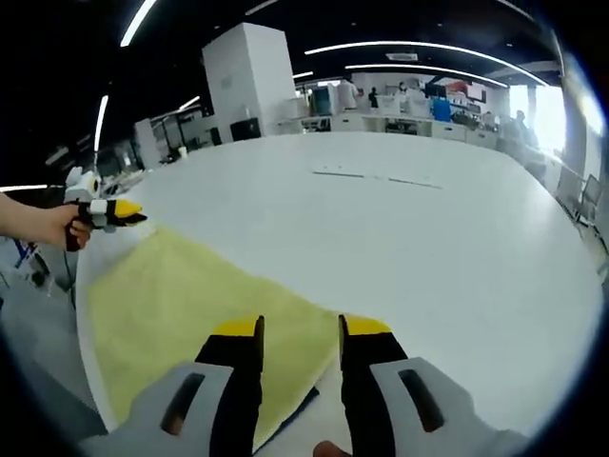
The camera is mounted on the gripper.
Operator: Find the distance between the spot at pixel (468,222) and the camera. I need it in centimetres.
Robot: 21.7 centimetres.
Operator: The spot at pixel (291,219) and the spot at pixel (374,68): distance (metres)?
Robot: 7.126 metres.
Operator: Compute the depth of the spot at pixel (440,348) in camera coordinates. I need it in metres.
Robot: 0.107 metres.
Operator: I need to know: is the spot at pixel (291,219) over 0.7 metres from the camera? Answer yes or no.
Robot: No.
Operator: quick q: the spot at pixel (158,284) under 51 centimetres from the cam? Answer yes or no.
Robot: Yes.
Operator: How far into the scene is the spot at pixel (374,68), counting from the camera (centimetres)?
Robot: 459.4 centimetres.
